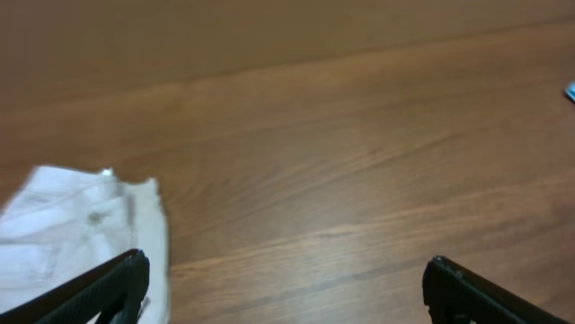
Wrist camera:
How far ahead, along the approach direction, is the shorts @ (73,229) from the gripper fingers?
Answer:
23 centimetres along the approach axis.
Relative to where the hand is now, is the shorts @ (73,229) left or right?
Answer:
Left, no doubt.
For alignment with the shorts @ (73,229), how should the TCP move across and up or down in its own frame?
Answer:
The gripper should go 29 centimetres left and 17 centimetres down.
